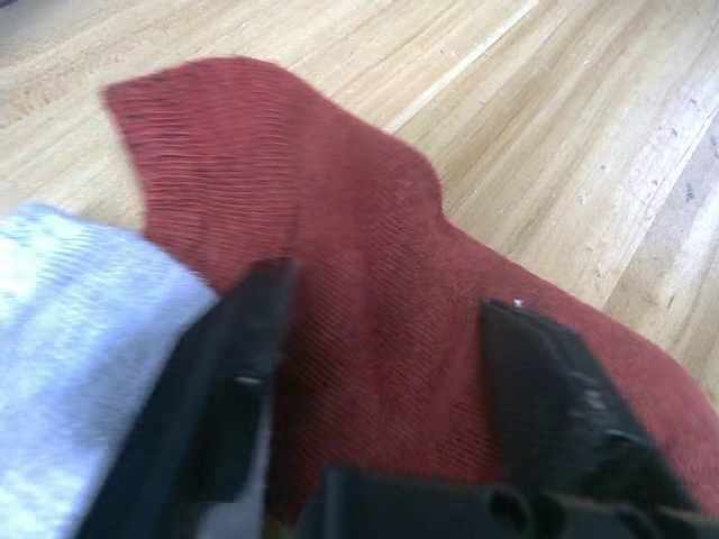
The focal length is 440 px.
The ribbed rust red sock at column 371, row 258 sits 4 inches from the camera.
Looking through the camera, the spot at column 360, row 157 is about 4 inches away.
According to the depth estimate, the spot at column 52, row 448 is 3 inches from the camera.
